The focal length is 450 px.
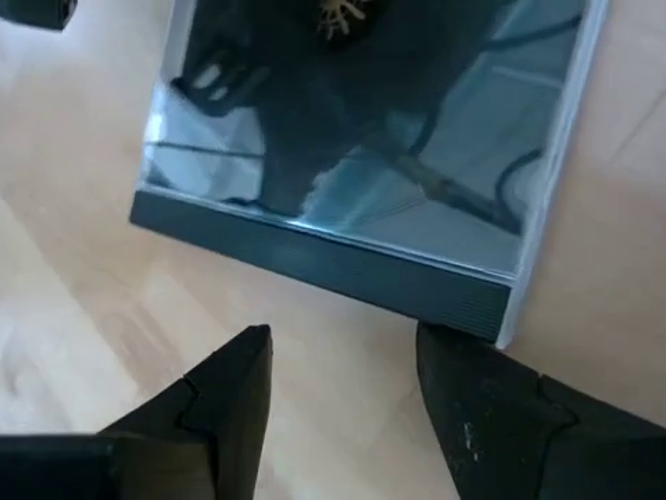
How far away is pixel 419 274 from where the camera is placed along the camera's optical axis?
0.351 feet

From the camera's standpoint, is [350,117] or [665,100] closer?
[665,100]

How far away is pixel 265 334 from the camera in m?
0.10

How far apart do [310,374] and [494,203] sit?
6.6 centimetres

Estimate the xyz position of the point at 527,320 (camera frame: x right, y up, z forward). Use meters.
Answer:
(0.041, -0.015, 0.098)

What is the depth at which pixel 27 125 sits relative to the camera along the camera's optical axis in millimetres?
219

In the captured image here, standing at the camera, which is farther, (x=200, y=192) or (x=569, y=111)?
(x=200, y=192)

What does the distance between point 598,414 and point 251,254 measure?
94mm

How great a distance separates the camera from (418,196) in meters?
0.11

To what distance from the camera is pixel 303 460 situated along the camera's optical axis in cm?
12.6

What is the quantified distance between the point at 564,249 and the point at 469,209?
0.02 m

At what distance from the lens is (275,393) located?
132mm

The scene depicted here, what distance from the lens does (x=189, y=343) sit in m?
0.15

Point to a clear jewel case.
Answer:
(365, 139)

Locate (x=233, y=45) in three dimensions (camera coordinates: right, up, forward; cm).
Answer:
(-3.1, 6.4, 13.9)

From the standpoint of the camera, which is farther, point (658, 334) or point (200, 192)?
point (200, 192)

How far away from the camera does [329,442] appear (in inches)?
4.81

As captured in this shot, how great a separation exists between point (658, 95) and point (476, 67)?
0.04 metres
